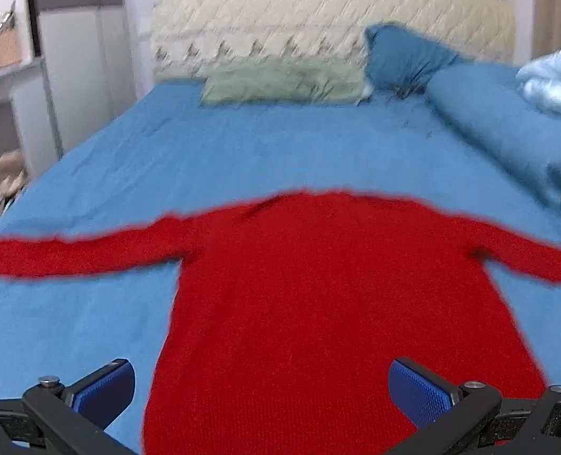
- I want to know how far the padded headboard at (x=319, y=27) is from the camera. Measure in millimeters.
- roughly 1639 millimeters
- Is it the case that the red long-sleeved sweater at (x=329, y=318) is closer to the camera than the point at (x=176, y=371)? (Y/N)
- N
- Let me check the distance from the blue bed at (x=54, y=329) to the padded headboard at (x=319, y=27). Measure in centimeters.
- roughly 166.5 centimeters
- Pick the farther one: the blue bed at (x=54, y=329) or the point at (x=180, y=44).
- the point at (x=180, y=44)
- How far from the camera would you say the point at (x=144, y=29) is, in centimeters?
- roughly 173.2 centimeters
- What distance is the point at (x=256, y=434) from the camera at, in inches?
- roughly 13.2 inches
